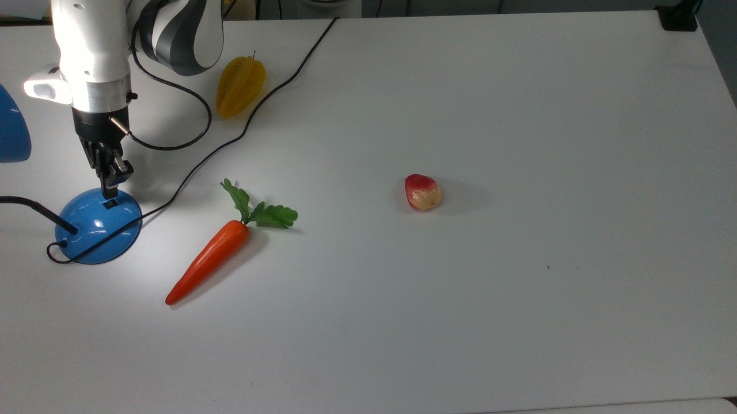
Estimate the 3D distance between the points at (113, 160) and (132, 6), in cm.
22.5
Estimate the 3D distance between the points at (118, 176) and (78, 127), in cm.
8.7
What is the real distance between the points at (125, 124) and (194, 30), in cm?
18.5
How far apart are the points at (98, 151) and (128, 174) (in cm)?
5.4
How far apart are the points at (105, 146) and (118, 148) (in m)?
0.017
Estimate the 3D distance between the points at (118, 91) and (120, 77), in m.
0.020
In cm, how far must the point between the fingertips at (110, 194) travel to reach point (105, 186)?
3.0
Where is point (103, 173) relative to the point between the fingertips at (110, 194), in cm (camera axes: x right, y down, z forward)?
1.5, -3.2, -5.4
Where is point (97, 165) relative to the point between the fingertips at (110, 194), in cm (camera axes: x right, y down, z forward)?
0.3, -4.5, -4.8
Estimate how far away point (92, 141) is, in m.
0.748
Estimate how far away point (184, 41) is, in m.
0.689
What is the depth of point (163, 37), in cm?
69.2
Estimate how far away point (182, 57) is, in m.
0.701
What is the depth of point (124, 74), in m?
0.709
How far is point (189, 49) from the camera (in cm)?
69.6
